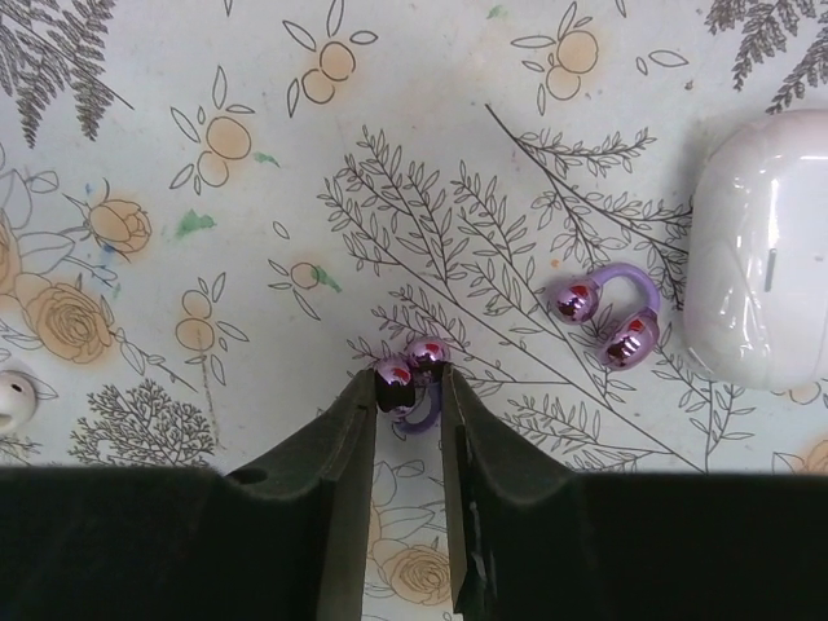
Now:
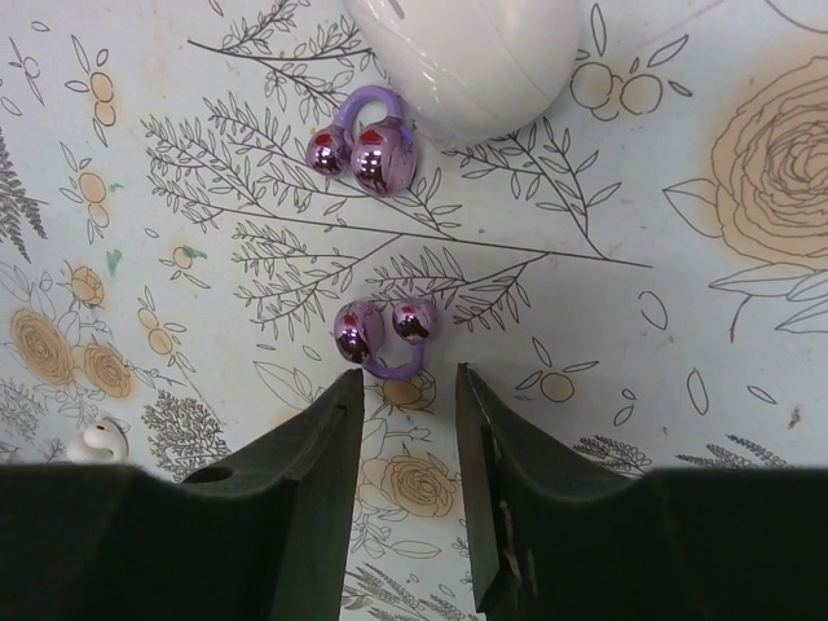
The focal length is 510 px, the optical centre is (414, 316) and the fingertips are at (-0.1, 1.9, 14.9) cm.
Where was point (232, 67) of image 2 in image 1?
[515, 160]
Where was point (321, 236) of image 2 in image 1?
[492, 344]
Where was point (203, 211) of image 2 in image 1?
[373, 251]
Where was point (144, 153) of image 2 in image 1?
[340, 155]
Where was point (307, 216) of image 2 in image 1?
[491, 322]
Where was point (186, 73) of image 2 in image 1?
[460, 127]
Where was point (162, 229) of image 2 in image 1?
[300, 236]
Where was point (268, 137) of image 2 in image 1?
[505, 238]
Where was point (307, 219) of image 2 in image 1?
[489, 324]
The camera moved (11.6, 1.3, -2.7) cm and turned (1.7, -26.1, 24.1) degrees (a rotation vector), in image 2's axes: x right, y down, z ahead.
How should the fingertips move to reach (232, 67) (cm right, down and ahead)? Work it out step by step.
Match in image 1: (515, 160)
Lens distortion: small
Without the rotation = (515, 160) rotated by (-1.7, 26.1, -24.1) degrees = (698, 62)
Shift in x = 698 − 232 = 466 px
Pixels from centre = 698 − 414 = 284 px
Depth = (focal length × move right − pixels from centre × move ahead) ÷ shift = (510 × 11.6 − 284 × (-2.7)) ÷ 466 = (5916 − (-766.8)) ÷ 466 = 6682.8 ÷ 466 = 14.3 cm
Right of the camera = (x − centre x) × depth ÷ focal length = (232 − 414) × 14.3 ÷ 510 = -5.1 cm
Down from the camera = (y − centre y) × depth ÷ focal length = (67 − 316) × 14.3 ÷ 510 = -7.0 cm
From the fingertips = (right, down, depth) − fingertips = (-5.1, -7.0, 14.3) − (-0.1, 1.9, 14.9) = (-5.0, -8.9, -0.6) cm
Between the fingers? no
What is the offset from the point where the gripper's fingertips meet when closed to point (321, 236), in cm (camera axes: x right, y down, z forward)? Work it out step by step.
Match in image 1: (492, 344)
Lens distortion: small
Without the rotation = (492, 344) rotated by (-1.7, 26.1, -24.1) degrees = (770, 269)
Shift in x = 770 − 321 = 449 px
Pixels from centre = 770 − 414 = 356 px
Depth = (focal length × move right − pixels from centre × move ahead) ÷ shift = (510 × 11.6 − 356 × (-2.7)) ÷ 449 = (5916 − (-961.2)) ÷ 449 = 6877.2 ÷ 449 = 15.3 cm
Right of the camera = (x − centre x) × depth ÷ focal length = (321 − 414) × 15.3 ÷ 510 = -2.8 cm
Down from the camera = (y − centre y) × depth ÷ focal length = (236 − 316) × 15.3 ÷ 510 = -2.4 cm
From the fingertips = (right, down, depth) − fingertips = (-2.8, -2.4, 15.3) − (-0.1, 1.9, 14.9) = (-2.7, -4.3, 0.4) cm
Between the fingers? no
